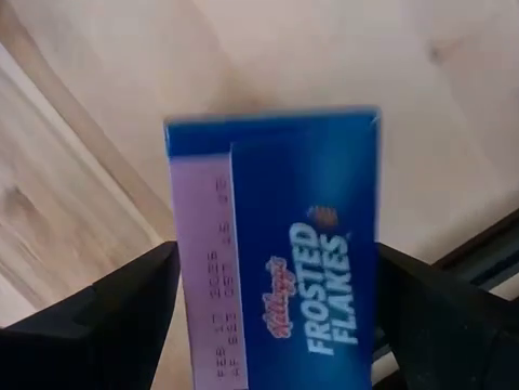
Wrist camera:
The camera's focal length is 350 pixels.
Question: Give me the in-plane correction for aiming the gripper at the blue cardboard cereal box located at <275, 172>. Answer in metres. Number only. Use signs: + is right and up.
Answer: -0.004, 0.036

